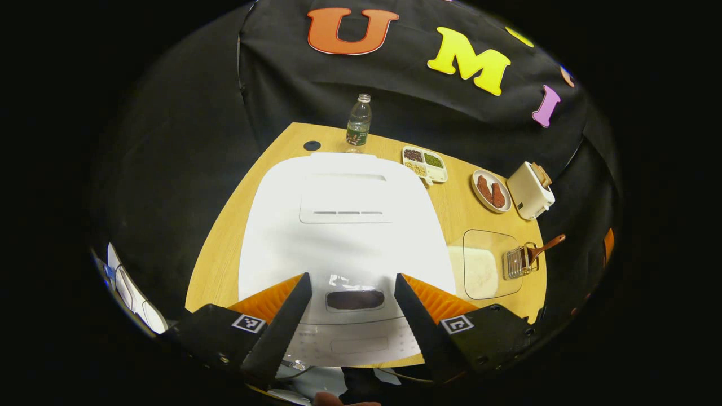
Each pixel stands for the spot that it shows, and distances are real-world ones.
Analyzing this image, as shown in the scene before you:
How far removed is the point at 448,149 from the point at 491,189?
29.9cm

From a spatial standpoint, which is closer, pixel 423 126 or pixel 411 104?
pixel 411 104

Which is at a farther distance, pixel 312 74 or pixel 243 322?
pixel 312 74

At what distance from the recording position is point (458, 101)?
0.512 m

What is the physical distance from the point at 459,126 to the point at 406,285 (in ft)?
2.456

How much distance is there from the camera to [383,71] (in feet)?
1.500

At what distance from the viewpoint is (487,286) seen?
0.306 meters

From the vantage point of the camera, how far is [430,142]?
692 millimetres

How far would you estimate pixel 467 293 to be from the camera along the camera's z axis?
29.4 centimetres

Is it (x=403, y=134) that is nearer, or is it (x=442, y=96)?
(x=442, y=96)

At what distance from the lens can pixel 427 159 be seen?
53.0 cm

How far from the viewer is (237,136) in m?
0.579

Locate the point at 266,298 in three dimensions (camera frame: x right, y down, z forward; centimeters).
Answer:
(-6.5, 7.3, 9.8)

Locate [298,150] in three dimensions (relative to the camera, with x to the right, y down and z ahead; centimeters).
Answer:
(-17.7, -17.8, 47.5)

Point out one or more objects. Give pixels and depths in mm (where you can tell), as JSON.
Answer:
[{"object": "wooden spoon", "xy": [544, 248]}, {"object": "wooden table", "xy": [225, 248], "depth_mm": 283}, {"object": "white rice cooker", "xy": [344, 225]}, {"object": "water bottle", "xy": [359, 123]}, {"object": "wire chopstick holder", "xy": [518, 262]}, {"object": "dark oval button", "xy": [355, 299]}]

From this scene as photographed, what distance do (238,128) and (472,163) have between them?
1.067 metres

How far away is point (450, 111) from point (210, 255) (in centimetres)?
90.7

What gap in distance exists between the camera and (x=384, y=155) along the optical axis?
526 millimetres
